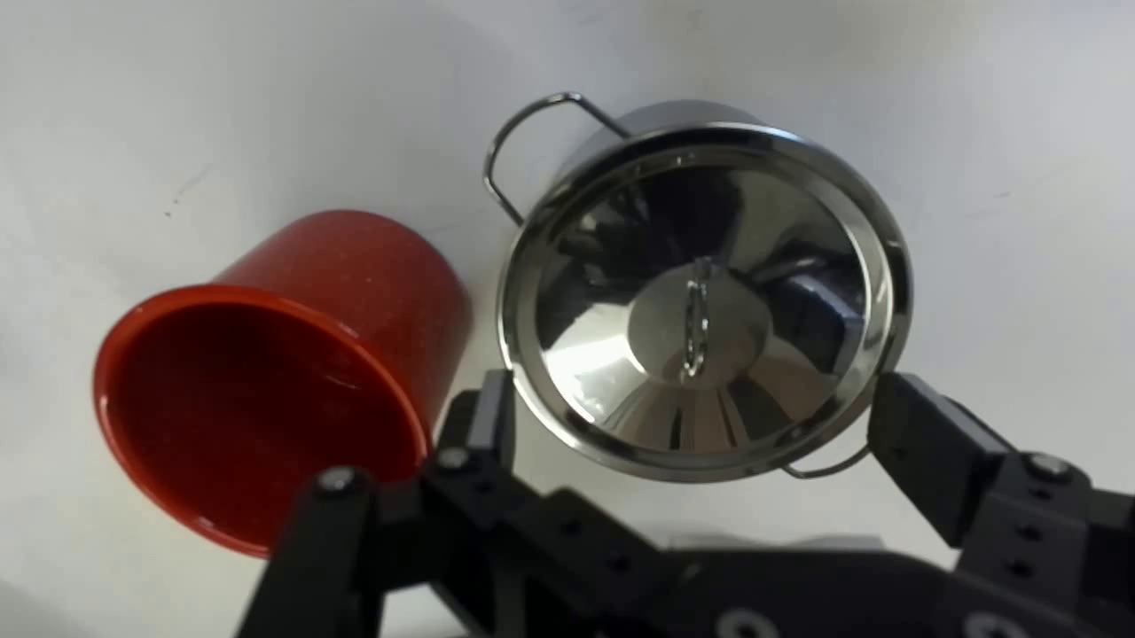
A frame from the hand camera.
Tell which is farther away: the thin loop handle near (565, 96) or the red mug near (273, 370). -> The red mug
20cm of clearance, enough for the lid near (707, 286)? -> Yes
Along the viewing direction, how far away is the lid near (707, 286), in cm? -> Approximately 15.9cm
